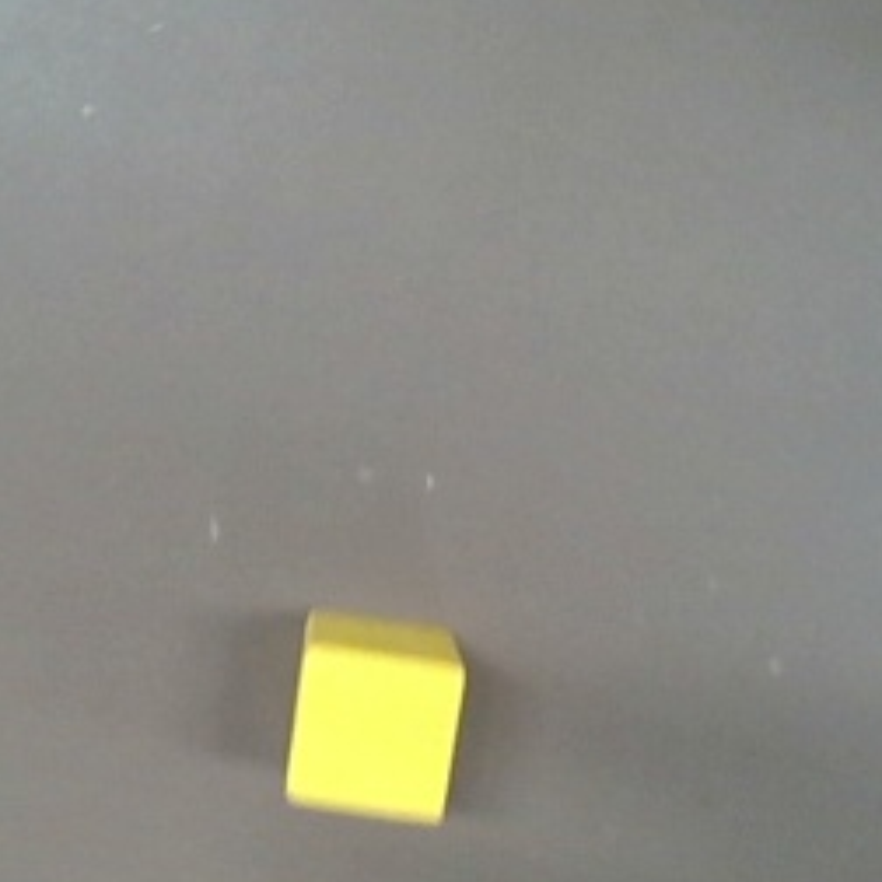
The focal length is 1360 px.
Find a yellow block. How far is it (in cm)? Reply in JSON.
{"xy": [379, 684], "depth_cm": 40.6}
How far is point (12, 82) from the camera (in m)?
0.444
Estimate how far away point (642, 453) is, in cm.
44.5
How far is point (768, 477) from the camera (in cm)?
44.2
